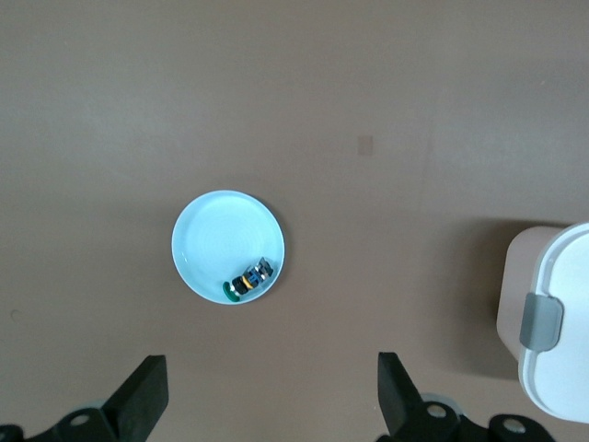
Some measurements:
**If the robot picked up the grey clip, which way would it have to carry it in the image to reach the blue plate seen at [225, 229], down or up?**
up

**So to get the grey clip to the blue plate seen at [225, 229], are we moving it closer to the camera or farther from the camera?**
farther

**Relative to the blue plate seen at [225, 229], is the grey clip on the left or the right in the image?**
right

